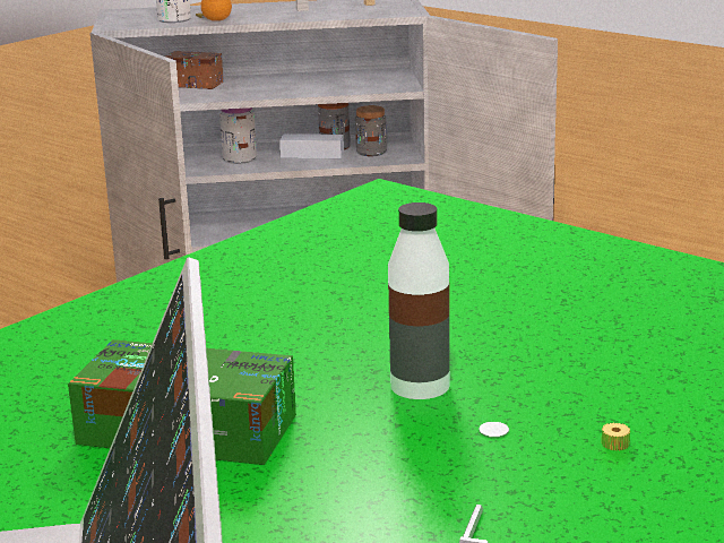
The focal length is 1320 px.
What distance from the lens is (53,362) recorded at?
3.738 ft

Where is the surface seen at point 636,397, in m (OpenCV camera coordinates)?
(0.219, 0.101, 1.048)

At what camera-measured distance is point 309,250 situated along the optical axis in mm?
1367

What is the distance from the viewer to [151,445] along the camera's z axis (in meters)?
0.725

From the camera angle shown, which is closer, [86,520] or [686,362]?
[86,520]

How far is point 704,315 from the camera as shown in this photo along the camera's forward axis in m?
1.190

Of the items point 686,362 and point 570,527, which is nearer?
point 570,527

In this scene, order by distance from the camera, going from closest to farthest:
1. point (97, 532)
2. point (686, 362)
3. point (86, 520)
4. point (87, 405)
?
point (97, 532) → point (86, 520) → point (87, 405) → point (686, 362)

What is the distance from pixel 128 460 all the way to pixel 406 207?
0.340 meters

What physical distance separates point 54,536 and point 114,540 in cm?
15.3

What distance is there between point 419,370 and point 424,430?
57 millimetres

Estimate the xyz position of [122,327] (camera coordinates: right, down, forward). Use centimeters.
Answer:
(-21.7, 5.1, 120.2)

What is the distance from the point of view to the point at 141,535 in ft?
2.178

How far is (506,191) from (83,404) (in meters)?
1.990

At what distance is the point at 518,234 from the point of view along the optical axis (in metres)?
1.392

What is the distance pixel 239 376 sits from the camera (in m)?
0.987

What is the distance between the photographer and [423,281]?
1.018 m

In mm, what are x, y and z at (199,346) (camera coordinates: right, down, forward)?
(-87, 40, 708)

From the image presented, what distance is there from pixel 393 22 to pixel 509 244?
1638mm

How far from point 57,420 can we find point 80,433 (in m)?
0.051

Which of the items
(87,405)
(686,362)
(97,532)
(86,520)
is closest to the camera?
(97,532)

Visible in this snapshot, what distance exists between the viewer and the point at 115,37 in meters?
2.866
